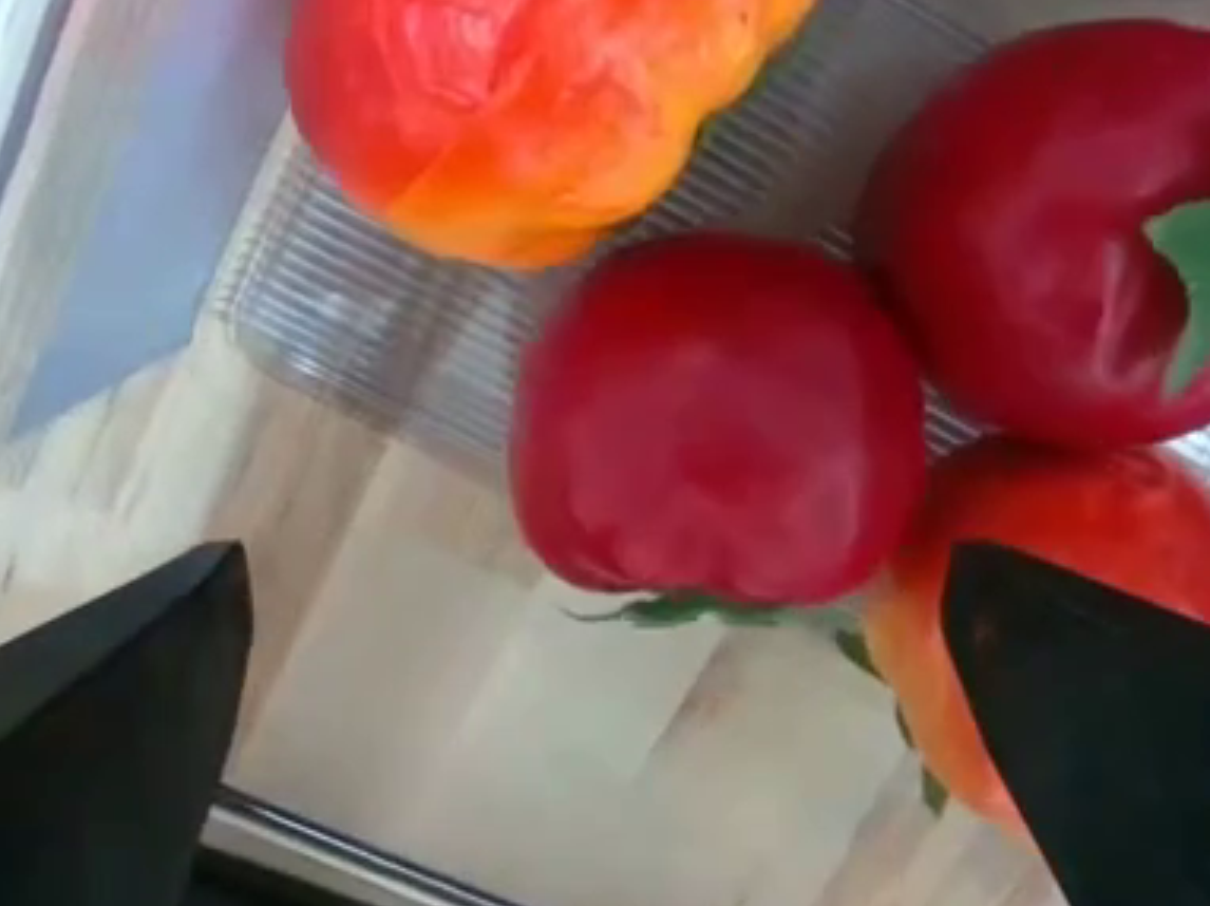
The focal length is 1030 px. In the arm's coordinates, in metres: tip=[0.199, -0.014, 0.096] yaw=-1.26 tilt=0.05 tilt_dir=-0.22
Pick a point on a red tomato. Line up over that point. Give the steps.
Red tomato: at (717, 448)
Where the gripper would land: (567, 463)
Error right in the picture ≈ 0.021 m
Error up in the picture ≈ 0.003 m
Picture right, in the arm's axes = (cos(yaw), sin(yaw)) = (cos(-1.26), sin(-1.26)) = (0.306, -0.952)
Picture up, in the arm's axes = (-sin(yaw), cos(yaw)) = (0.952, 0.306)
Move = error right * picture right + error up * picture up = 0.021 * (0.306, -0.952) + 0.003 * (0.952, 0.306) = (0.009, -0.019) m
New position = tip + move = (0.199, -0.014) + (0.009, -0.019) = (0.208, -0.033) m
Distance to move = sqrt(0.009^2 + (-0.019)^2) = 0.021 m
Already lined up (within 0.02 m)? 0.021 >= 0.02, so no
